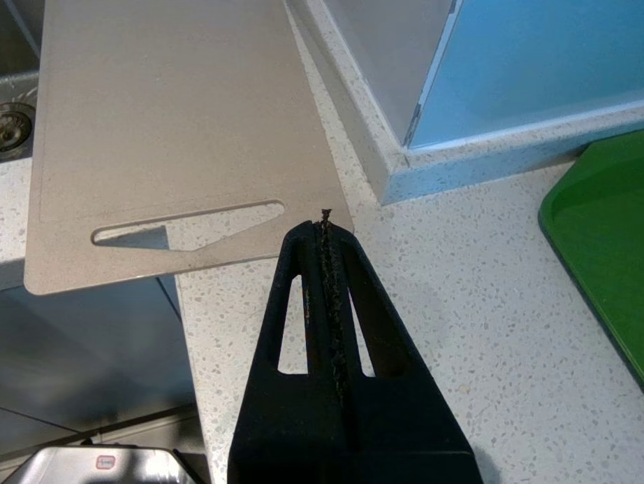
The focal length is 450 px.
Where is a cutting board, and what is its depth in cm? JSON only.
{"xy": [179, 131], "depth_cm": 39.5}
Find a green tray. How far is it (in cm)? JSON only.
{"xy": [629, 214], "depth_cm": 36.7}
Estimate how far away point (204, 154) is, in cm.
38.3
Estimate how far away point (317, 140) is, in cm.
38.7
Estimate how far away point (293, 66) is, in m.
0.425
